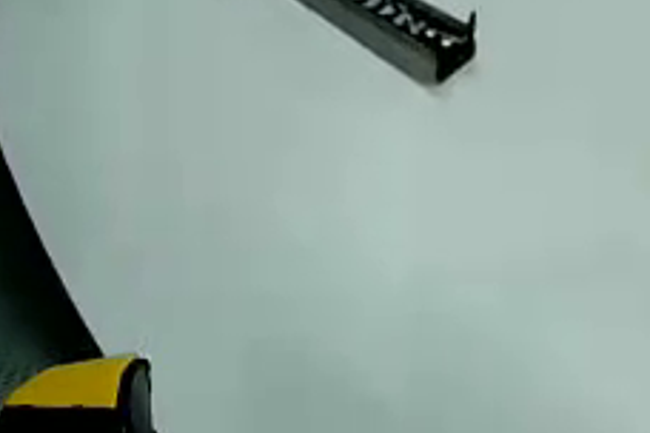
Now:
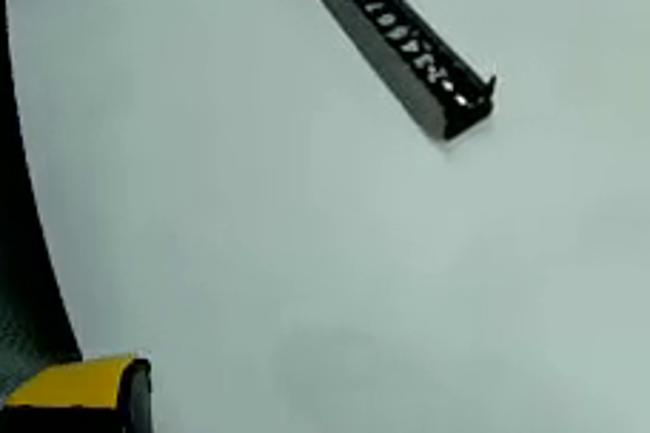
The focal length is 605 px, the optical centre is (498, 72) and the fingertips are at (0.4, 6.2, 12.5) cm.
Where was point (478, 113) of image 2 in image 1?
[464, 53]
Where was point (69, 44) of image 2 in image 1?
[41, 74]
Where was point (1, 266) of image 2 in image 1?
out of view
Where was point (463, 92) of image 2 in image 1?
[446, 36]
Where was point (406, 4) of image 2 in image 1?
out of view
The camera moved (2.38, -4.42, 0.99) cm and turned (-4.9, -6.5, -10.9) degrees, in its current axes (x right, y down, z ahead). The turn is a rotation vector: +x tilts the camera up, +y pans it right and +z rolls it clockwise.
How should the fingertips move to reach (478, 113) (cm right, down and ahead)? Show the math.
Match in image 1: (464, 53)
Lens distortion: small
Corrected for the turn = (464, 53) rotated by (4.9, 6.5, 10.9) degrees = (542, 2)
Parallax in y = 2 - 113 = -111 px
Pixels from centre = 2 - 72 = -70 px
Depth = (focal length * move down - pixels from centre * move ahead) / parallax = (605 * (-4.42) - (-70) * 0.99) / (-111) = (-2674.1 - (-69.3)) / (-111) = -2604.8 / (-111) = 23.5 cm
Right of the camera = (x - centre x) * depth / focal length = (478 - 498) * 23.5 / 605 = -0.8 cm
Down from the camera = (y - centre y) * depth / focal length = (113 - 72) * 23.5 / 605 = 1.6 cm
Offset = (right, down, depth) - fingertips = (-0.8, 1.6, 23.5) - (0.4, 6.2, 12.5) = (-1.2, -4.6, 11.0) cm
Would closing now pinch that exact spot? no
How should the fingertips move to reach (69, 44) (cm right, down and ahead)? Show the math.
Match in image 1: (41, 74)
Lens distortion: too large to triangulate
Depth: about 25.0 cm
Right of the camera: about -21.7 cm
Down from the camera: about -1.5 cm
Offset = (right, down, depth) - fingertips = (-21.7, -1.5, 25.0) - (0.4, 6.2, 12.5) = (-22.1, -7.7, 12.5) cm
Would closing now pinch that exact spot? no
